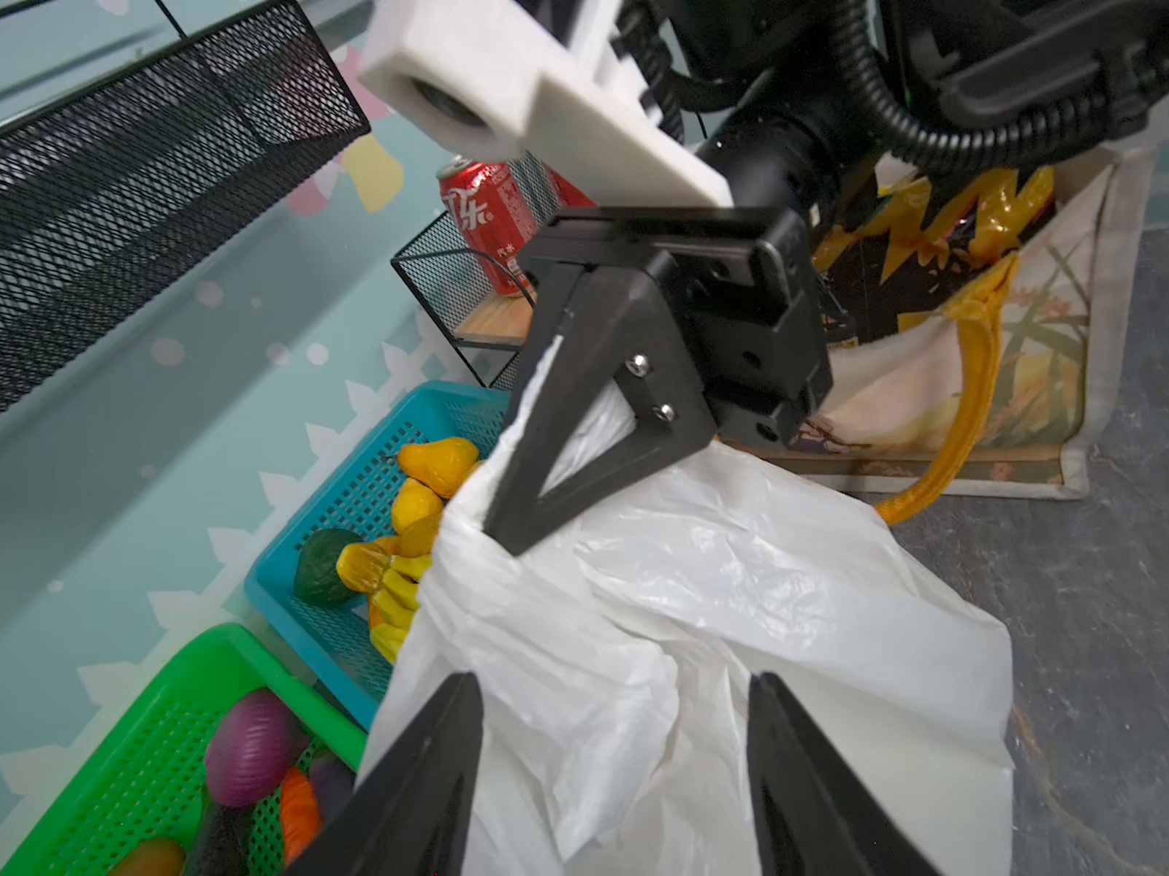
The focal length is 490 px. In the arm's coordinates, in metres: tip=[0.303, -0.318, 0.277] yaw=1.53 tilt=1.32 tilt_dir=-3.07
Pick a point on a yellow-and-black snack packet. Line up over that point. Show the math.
Yellow-and-black snack packet: at (916, 219)
Going straight down, the gripper lands at: (729, 822)
Offset right in the image ~ 0.155 m
Offset up in the image ~ 0.228 m
Image right, in the arm's axes = (cos(yaw), sin(yaw)) = (cos(1.53), sin(1.53)) = (0.041, 0.999)
Image up, in the arm's axes = (-sin(yaw), cos(yaw)) = (-0.999, 0.041)
Move = offset right * image right + offset up * image up = 0.155 * (0.041, 0.999) + 0.228 * (-0.999, 0.041) = (-0.221, 0.164) m
New position = tip + move = (0.303, -0.318) + (-0.221, 0.164) = (0.082, -0.154) m
Distance to move = sqrt((-0.221)**2 + 0.164**2) = 0.275 m
Lined up already (within 0.02 m)? 0.275 >= 0.02, so no
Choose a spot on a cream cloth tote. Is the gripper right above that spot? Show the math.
Cream cloth tote: at (1023, 365)
Going straight down, the gripper lands at: (729, 822)
Offset right in the image ~ 0.192 m
Offset up in the image ~ 0.184 m
Image right, in the arm's axes = (cos(yaw), sin(yaw)) = (cos(1.53), sin(1.53)) = (0.041, 0.999)
Image up, in the arm's axes = (-sin(yaw), cos(yaw)) = (-0.999, 0.041)
Move = offset right * image right + offset up * image up = 0.192 * (0.041, 0.999) + 0.184 * (-0.999, 0.041) = (-0.176, 0.199) m
New position = tip + move = (0.303, -0.318) + (-0.176, 0.199) = (0.127, -0.119) m
Distance to move = sqrt((-0.176)**2 + 0.199**2) = 0.266 m
Lined up (within 0.02 m)? 0.266 >= 0.02, so no
